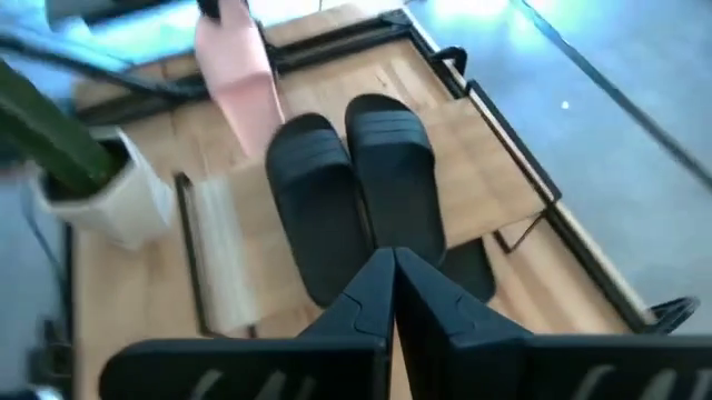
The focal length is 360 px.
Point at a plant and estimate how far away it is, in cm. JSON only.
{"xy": [50, 137], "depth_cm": 41.7}
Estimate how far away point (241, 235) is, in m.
0.42
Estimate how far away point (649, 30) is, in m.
2.09
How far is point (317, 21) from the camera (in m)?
0.83
